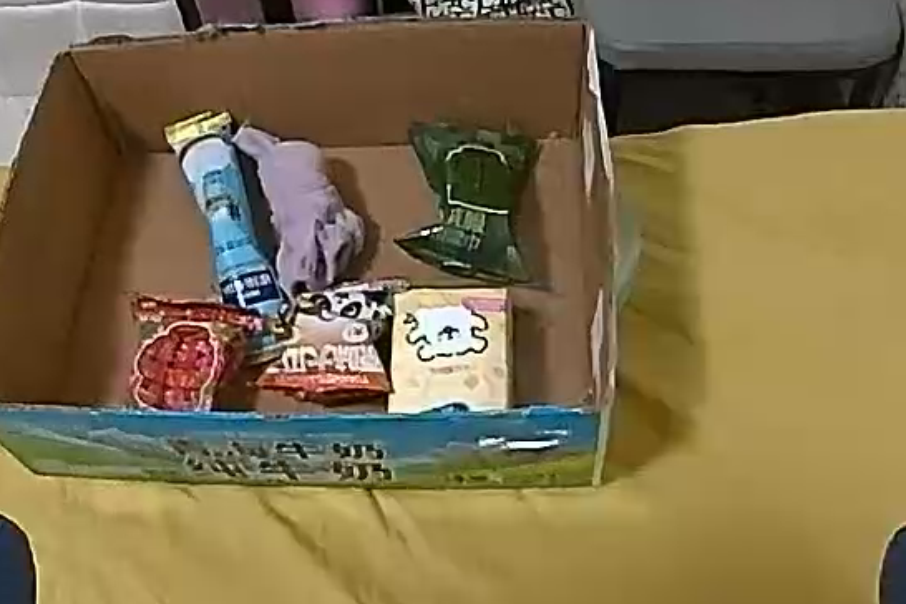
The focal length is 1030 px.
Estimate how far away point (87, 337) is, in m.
0.591
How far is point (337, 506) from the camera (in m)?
0.521
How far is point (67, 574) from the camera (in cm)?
50.6
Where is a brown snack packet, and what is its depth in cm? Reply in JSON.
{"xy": [334, 355], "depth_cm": 52.4}
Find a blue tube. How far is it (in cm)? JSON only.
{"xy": [231, 214], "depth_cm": 60.6}
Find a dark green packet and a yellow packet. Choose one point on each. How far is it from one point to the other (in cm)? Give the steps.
Dark green packet: at (475, 194), depth: about 58.4 cm
Yellow packet: at (455, 355), depth: about 52.2 cm
Gap across the image: about 8.4 cm
Depth gap = 58.4 - 52.2 = 6.2 cm
Total distance = sqrt(gap across the image^2 + depth gap^2) = sqrt(8.4^2 + 6.2^2) = 10.4 cm
